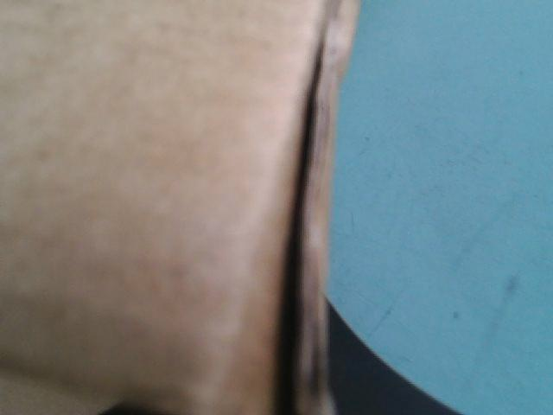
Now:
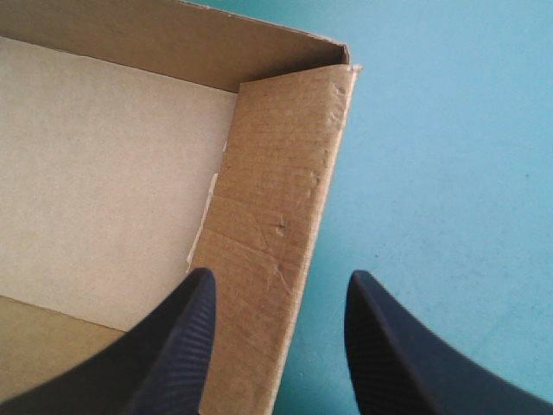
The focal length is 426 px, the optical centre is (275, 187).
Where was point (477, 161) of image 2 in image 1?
[463, 57]
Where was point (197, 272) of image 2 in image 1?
on the gripper
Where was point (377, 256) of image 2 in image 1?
[364, 141]
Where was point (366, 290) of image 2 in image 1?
on the gripper
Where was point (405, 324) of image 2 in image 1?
on the gripper
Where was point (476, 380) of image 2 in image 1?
on the gripper
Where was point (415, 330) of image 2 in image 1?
on the gripper
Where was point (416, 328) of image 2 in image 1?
on the gripper
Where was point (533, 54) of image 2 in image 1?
out of view
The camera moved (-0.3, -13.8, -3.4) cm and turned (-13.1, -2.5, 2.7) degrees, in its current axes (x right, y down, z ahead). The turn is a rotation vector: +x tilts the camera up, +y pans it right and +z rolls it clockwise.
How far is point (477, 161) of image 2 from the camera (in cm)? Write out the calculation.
Match in image 1: (463, 57)
Lens distortion: small
Corrected for the turn = (463, 57) rotated by (13.1, 2.5, -2.7) degrees = (498, -75)
Disparity in y = -75 - 161 = -236 px
Pixels from centre = -75 - 187 = -262 px
Depth = (focal length × move down - pixels from centre × move ahead) / disparity = (426 × (-13.8) - (-262) × (-3.4)) / (-236) = (-5878.8 - 890.8) / (-236) = -6769.6 / (-236) = 28.7 cm
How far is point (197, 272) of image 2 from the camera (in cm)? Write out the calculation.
Match in image 1: it moves with the camera, so can't triangulate
Depth by eye ≈ 11.4 cm
